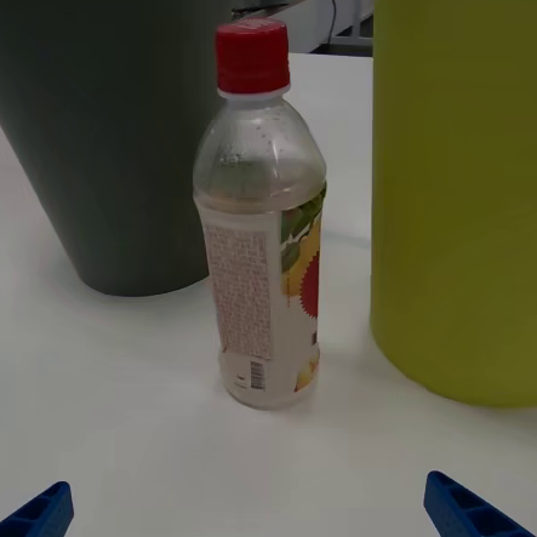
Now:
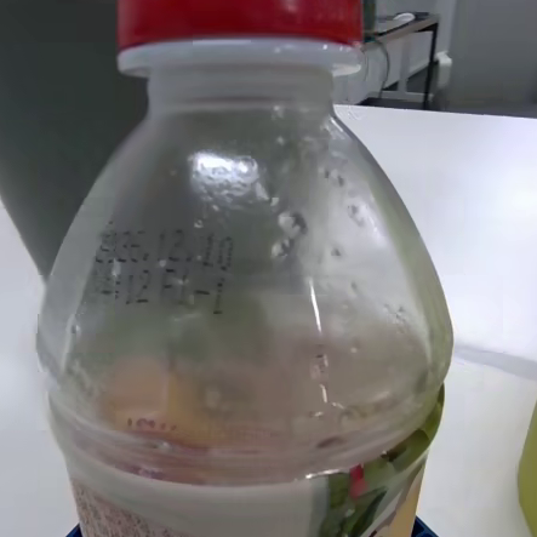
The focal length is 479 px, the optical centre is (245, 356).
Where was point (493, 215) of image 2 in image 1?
hidden
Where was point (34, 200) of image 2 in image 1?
[34, 123]
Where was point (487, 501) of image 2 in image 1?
[352, 323]
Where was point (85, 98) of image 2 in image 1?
[67, 52]
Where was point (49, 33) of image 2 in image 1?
[43, 11]
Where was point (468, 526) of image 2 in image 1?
[337, 337]
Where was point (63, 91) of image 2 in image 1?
[53, 48]
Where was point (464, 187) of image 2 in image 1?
hidden
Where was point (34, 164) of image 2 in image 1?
[34, 97]
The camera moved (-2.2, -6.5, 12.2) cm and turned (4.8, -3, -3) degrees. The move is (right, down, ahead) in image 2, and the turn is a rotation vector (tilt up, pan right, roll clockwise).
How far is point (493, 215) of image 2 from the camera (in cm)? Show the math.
Match in image 1: hidden, so can't triangulate
Depth ≈ 50.2 cm
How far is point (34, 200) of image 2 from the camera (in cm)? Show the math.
Match in image 1: (34, 123)
Lens distortion: small
Corrected for the turn = (34, 123) rotated by (-4.8, 3, 3) degrees = (81, 166)
Shift in x = 81 − 34 = 47 px
Pixels from centre = 81 − 245 = -164 px
Depth = (focal length × move right − pixels from centre × move ahead) / shift = (479 × (-2.2) − (-164) × 12.2) / 47 = (-1053.8 − (-2000.8)) / 47 = 947 / 47 = 20.1 cm
